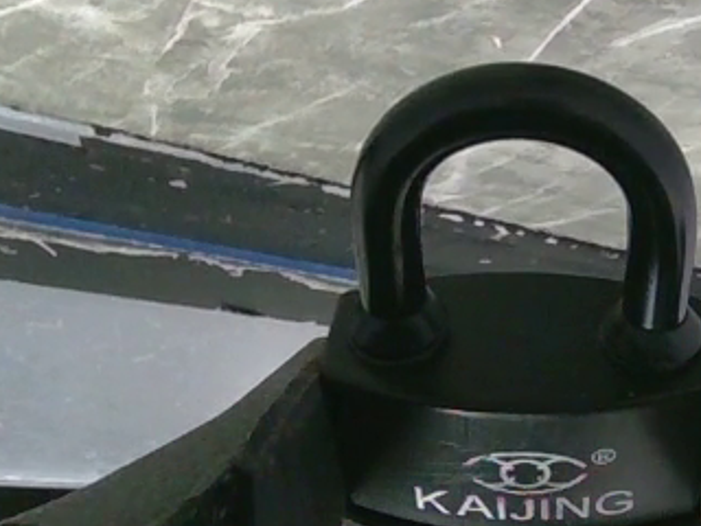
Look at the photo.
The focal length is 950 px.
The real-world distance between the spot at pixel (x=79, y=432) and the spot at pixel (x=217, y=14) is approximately 17.2 in.
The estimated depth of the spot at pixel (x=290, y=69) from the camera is 10.1 in.
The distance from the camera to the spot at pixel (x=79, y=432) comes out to 24.5 in.
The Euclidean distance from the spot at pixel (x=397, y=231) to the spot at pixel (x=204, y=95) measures 6.5 in.
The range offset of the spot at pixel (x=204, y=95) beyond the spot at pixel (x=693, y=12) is 1.9 in.
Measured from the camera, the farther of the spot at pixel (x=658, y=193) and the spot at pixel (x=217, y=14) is the spot at pixel (x=217, y=14).
